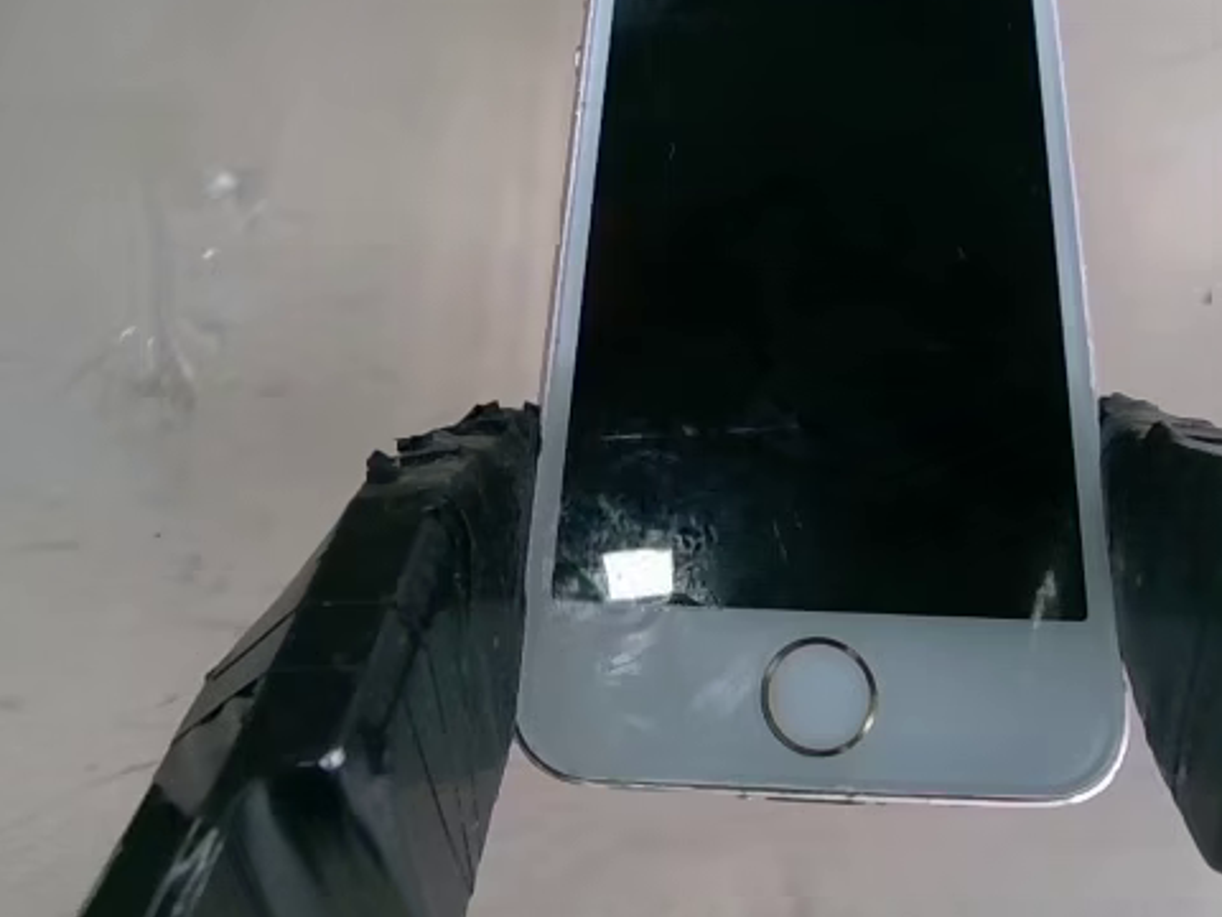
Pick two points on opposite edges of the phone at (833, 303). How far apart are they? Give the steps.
True size ~ 5.5 cm
Endpoints: (556, 296), (1085, 310)
Size in the image = sqrt((1085 - 556)**2 + (310 - 296)**2) = 529 px
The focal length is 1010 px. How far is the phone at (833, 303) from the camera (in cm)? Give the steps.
Depth = focal length * true size / size in the image = 1010 * 5.5 / 529 = 10.5 cm
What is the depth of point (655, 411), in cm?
10.1
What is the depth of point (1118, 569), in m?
0.09
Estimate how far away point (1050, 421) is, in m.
0.10
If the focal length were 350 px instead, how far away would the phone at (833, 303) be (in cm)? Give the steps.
Depth = focal length * true size / size in the image = 350 * 5.5 / 529 = 3.6 cm
